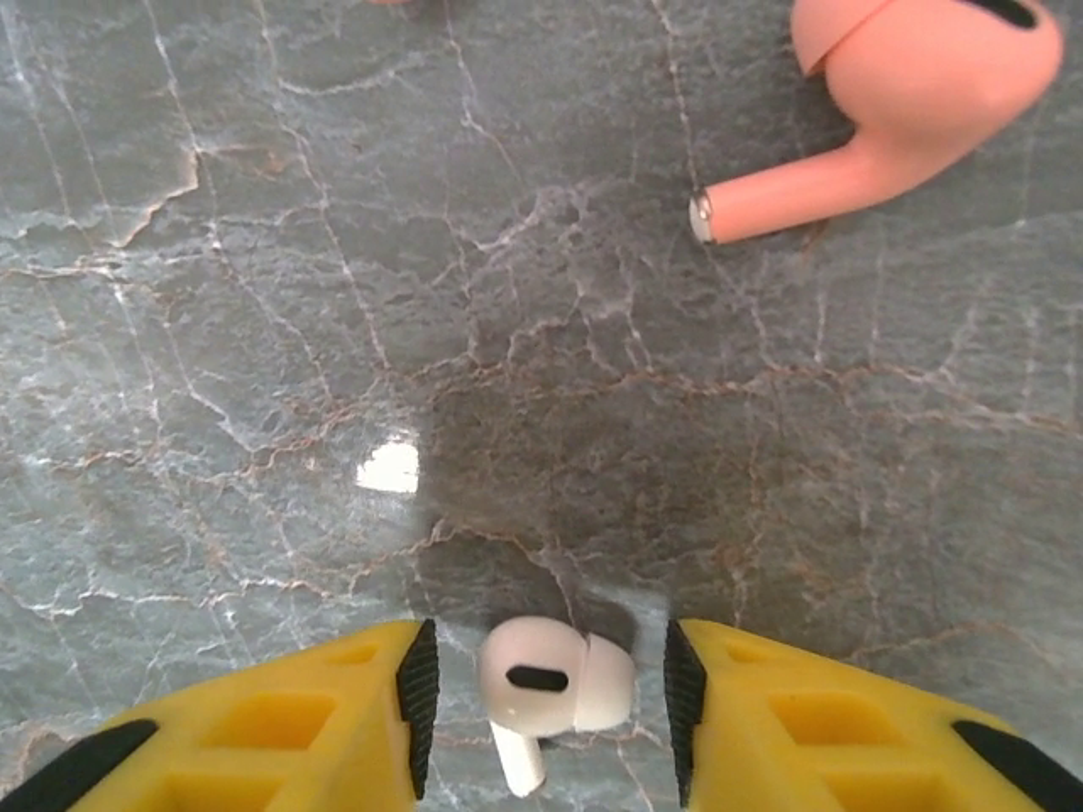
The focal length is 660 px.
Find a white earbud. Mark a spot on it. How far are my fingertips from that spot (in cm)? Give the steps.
Where the fingertips would meet: pixel (550, 649), depth ≈ 9.3 cm
White earbud: pixel (550, 674), depth ≈ 9.0 cm
Forward = object depth − fingertip depth = 9.0 − 9.3 = -0.3 cm
Right of the fingertips ≈ 0.0 cm
Down from the fingertips ≈ 0.2 cm
Total distance = √(forward² + right² + down²) = √((-0.3)² + 0.0² + 0.2²) = 0.4 cm
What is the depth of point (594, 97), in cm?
7.2
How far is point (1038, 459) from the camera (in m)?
0.075
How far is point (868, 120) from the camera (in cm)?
6.1
